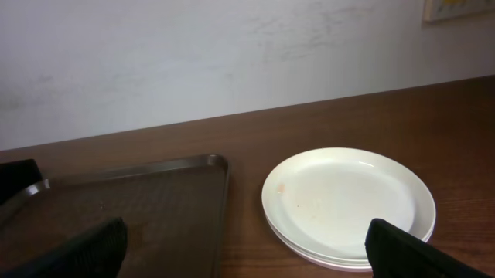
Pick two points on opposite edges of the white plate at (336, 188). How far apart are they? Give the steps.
Physical size ~ 18.1 cm
Edges: (263, 205), (434, 205)
Apparent size = 434 - 263 = 171 px
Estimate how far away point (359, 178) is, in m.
0.336
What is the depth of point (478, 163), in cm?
33.3
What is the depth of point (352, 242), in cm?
25.9
